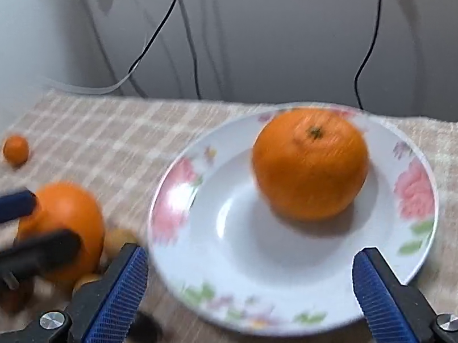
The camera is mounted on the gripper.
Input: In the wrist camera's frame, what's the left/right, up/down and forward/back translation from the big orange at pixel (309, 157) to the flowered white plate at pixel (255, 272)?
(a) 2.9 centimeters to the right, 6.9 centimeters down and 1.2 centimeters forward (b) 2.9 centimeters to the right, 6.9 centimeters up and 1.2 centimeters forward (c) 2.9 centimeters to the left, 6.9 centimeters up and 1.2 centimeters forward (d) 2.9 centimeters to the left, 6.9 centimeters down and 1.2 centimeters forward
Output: (d) 2.9 centimeters to the left, 6.9 centimeters down and 1.2 centimeters forward
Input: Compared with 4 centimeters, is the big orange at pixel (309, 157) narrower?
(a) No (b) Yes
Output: (a) No
